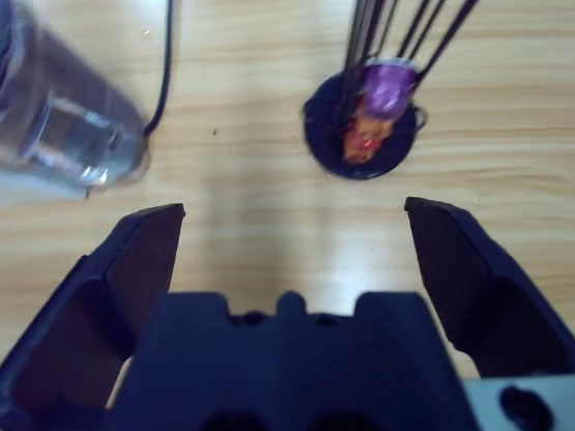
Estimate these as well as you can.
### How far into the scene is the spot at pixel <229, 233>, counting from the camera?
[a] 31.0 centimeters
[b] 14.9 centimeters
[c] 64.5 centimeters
[a] 31.0 centimeters

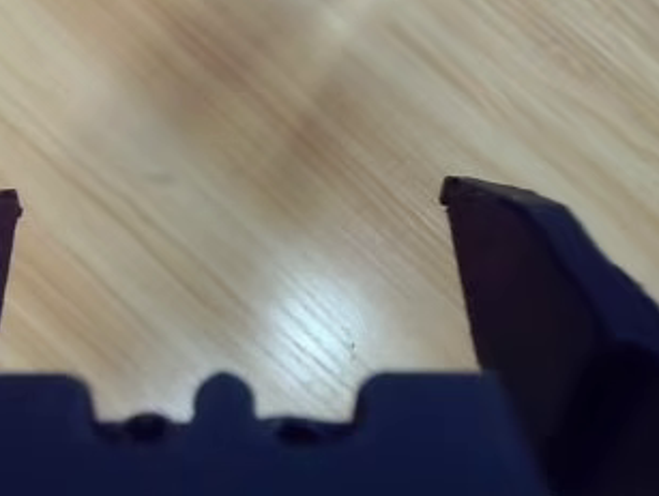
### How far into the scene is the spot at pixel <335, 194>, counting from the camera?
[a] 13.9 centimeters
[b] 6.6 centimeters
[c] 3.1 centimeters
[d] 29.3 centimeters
[d] 29.3 centimeters

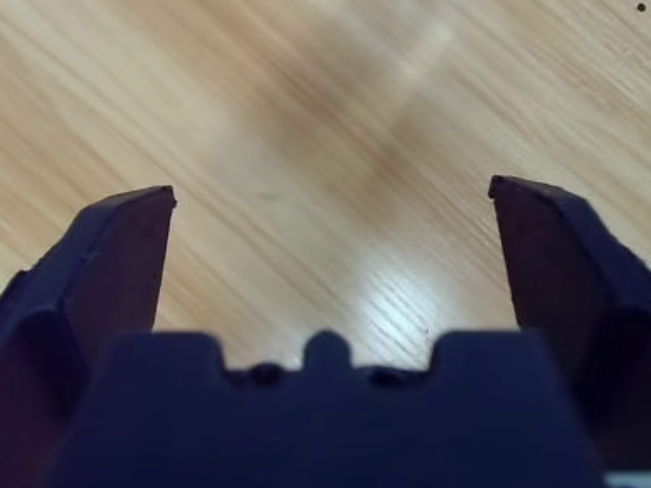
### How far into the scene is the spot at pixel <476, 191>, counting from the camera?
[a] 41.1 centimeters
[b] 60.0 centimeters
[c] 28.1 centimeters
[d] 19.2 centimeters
[c] 28.1 centimeters

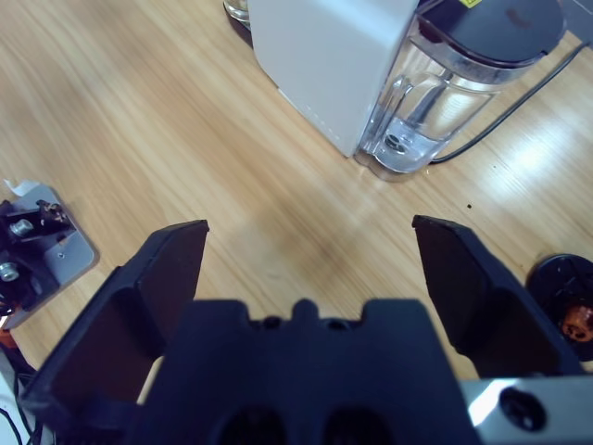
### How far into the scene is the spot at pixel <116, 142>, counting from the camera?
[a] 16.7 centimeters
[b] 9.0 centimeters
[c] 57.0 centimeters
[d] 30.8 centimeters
[d] 30.8 centimeters

